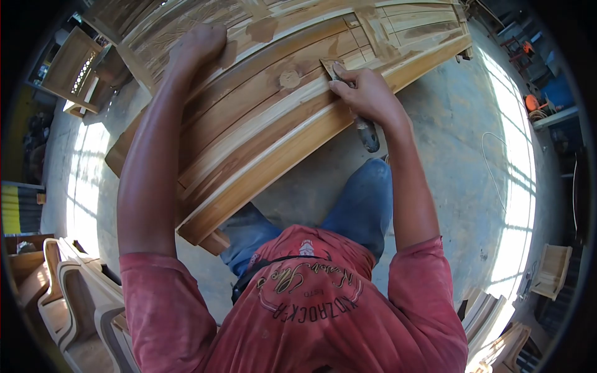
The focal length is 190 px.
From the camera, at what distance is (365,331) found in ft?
0.605

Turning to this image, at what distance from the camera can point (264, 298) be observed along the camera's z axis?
0.903 ft

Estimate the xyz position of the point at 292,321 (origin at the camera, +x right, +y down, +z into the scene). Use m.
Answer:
(-0.005, 0.170, 0.219)

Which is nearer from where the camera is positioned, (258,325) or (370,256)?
(258,325)

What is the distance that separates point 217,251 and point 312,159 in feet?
1.874

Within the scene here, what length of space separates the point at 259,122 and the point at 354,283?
1.046 feet

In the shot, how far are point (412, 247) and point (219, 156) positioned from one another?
14.19 inches

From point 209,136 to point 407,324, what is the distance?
40.2 centimetres

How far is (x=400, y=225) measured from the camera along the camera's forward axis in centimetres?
28.9

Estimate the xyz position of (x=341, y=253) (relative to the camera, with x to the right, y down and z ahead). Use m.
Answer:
(0.116, 0.149, 0.465)

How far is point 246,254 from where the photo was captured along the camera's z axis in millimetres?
508

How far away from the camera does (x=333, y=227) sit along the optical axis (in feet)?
1.770

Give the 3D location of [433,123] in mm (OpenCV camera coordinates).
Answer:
(780, -412, 832)

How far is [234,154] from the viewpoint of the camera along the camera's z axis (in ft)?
0.997

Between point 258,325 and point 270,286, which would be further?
point 270,286

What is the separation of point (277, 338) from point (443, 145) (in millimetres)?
1167

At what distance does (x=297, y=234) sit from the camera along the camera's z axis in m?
0.542

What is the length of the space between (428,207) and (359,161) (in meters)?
0.612

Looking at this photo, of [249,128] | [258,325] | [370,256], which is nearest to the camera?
[258,325]

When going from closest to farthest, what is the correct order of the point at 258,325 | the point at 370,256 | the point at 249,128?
the point at 258,325 → the point at 249,128 → the point at 370,256

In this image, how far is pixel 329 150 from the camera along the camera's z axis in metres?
0.824

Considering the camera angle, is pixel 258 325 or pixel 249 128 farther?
pixel 249 128

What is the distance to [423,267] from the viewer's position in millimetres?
233
